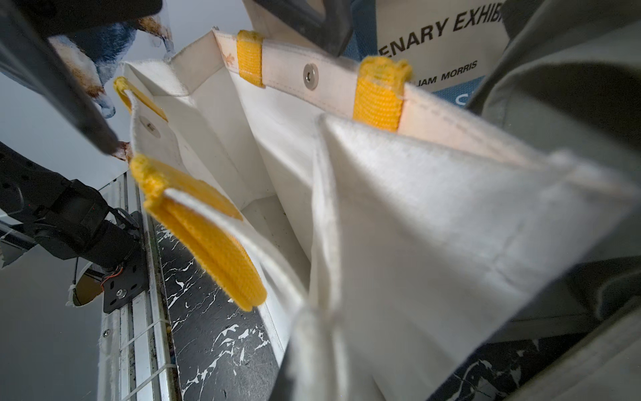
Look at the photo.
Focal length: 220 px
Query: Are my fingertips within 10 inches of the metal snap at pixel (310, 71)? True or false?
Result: true
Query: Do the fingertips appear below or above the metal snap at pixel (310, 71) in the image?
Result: below
